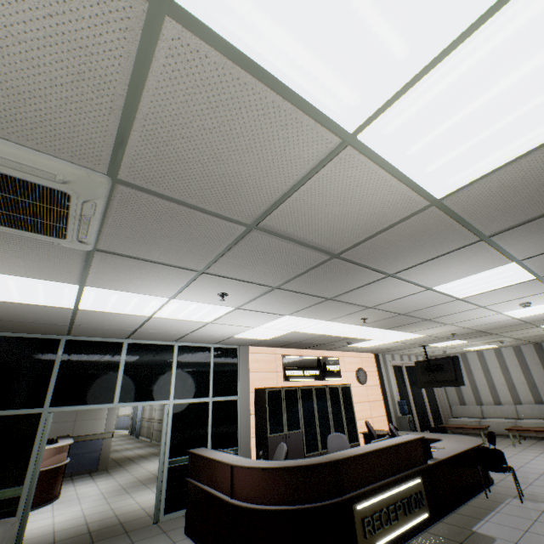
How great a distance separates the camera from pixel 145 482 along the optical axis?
7621 mm

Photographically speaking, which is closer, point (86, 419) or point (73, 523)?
point (73, 523)

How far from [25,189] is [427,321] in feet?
21.8

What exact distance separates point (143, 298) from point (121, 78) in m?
2.91

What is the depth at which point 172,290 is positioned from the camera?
337 centimetres

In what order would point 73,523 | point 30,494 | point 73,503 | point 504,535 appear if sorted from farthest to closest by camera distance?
1. point 73,503
2. point 73,523
3. point 30,494
4. point 504,535

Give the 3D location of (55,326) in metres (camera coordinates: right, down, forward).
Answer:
(-3.65, 0.93, 4.59)

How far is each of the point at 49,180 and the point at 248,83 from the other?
1263 mm

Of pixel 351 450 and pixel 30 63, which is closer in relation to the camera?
pixel 30 63

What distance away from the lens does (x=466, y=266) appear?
3.21 metres

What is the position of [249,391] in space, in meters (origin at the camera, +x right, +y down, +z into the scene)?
(-0.58, 3.09, 7.03)

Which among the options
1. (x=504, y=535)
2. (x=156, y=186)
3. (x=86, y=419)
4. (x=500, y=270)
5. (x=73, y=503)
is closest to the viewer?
(x=156, y=186)

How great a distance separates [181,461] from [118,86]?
6.61 m

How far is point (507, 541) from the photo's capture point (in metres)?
3.77

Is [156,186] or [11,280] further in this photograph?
[11,280]

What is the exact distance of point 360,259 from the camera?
2.88 m

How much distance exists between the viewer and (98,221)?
6.46 ft

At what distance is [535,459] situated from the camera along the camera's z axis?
7.51 meters

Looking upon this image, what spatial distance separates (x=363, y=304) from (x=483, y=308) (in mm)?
2613

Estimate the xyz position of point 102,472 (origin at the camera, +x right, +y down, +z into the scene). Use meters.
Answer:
(-5.66, 6.68, 9.08)

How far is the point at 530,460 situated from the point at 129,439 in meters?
19.0

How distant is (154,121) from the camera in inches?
52.1

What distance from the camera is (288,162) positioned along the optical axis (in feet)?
5.28
